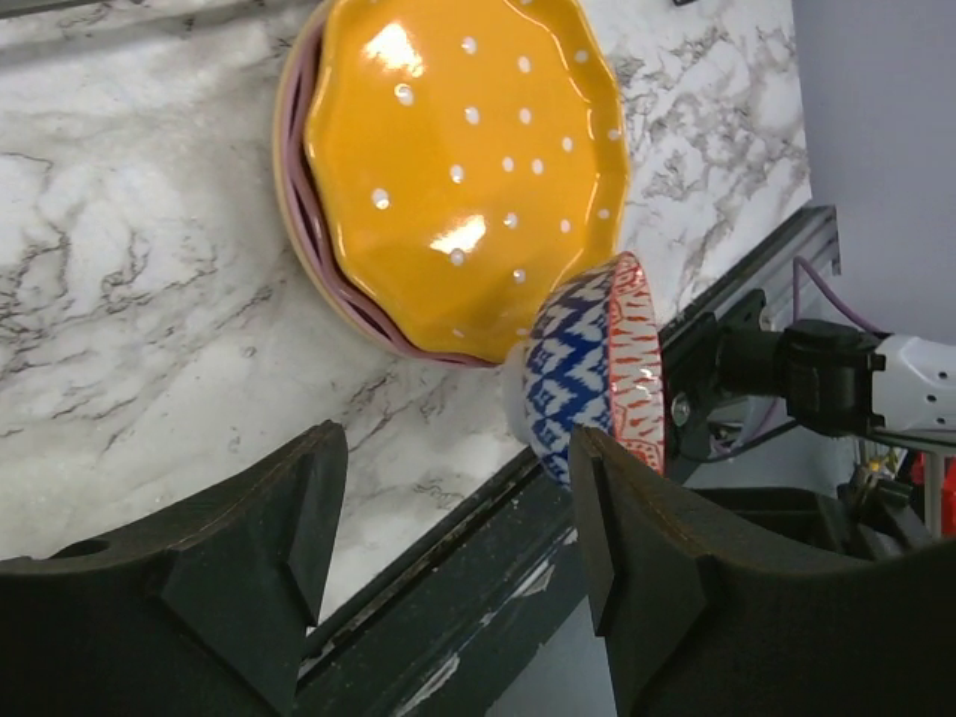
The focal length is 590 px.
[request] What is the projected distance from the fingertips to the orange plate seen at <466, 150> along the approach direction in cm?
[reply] about 19 centimetres
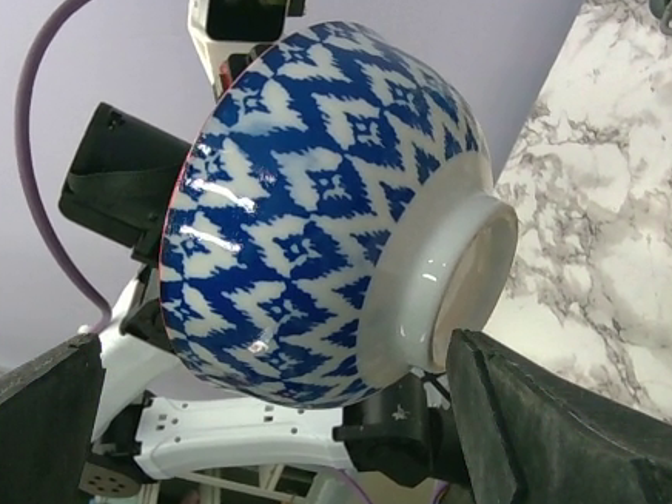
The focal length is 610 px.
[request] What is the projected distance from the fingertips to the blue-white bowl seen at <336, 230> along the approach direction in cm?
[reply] about 1 centimetre
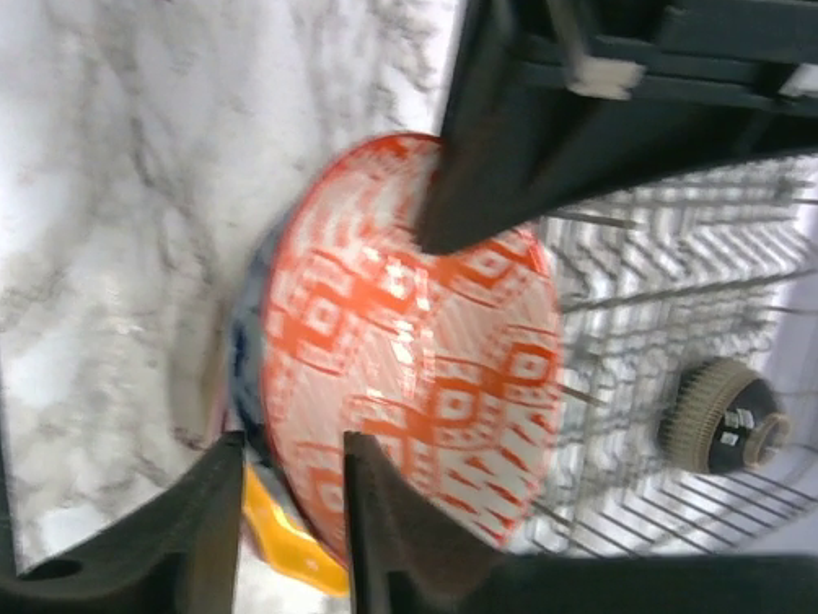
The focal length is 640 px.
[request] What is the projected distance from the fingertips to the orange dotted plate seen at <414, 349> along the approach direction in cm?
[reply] about 6 centimetres
